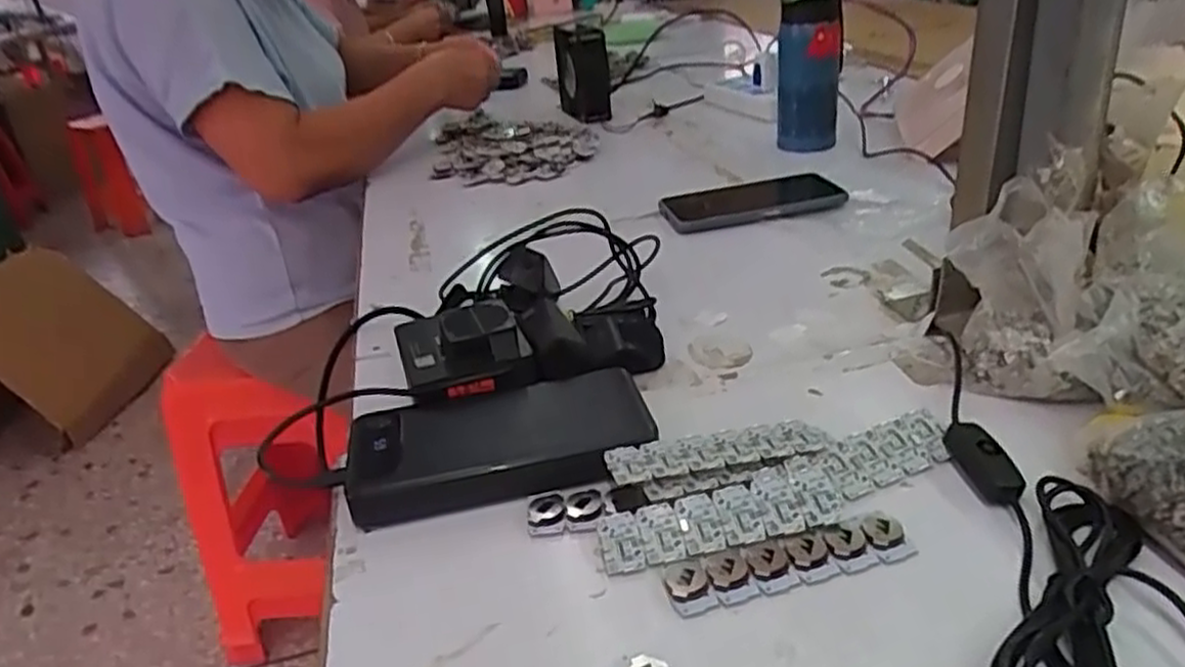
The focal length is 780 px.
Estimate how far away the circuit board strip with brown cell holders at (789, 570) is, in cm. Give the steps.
Opposite edges: (666, 594), (905, 531)
Actual size ≈ 10.5 cm
Size in the image = sqrt((905 - 666)^2 + (594 - 531)^2) = 247 px
Distance from the camera = focal length * actual size / size in the image = 780 * 10.5 / 247 = 33.2 cm
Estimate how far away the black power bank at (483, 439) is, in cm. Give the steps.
Opposite edges: (344, 483), (652, 416)
Actual size ≈ 16.4 cm
Size in the image = sqrt((652 - 344)^2 + (483 - 416)^2) = 315 px
Distance from the camera = focal length * actual size / size in the image = 780 * 16.4 / 315 = 40.6 cm
